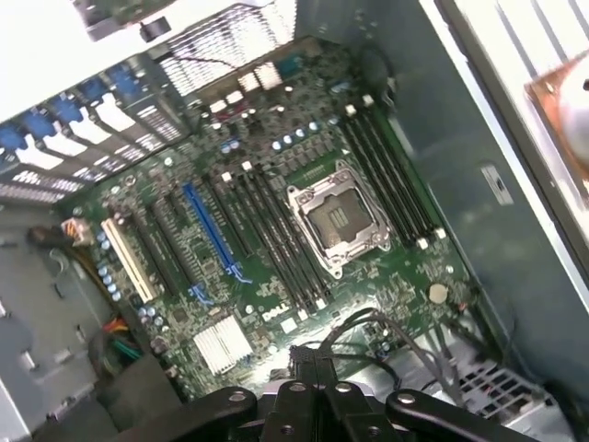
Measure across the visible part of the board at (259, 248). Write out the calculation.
True span ~ 30.5 cm
Edge pixels: (142, 320), (407, 158)
Span in pixels = sqrt((407 - 142)**2 + (320 - 158)**2) = 311 px
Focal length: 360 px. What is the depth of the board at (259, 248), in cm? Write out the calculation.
Distance from the camera = focal length * true span / span in pixels = 360 * 30.5 / 311 = 35.3 cm
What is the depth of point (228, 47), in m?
0.280
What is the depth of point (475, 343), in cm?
38.1
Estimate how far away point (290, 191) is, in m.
0.361
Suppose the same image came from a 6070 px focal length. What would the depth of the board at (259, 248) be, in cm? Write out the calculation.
Distance from the camera = focal length * true span / span in pixels = 6070 * 30.5 / 311 = 595.3 cm
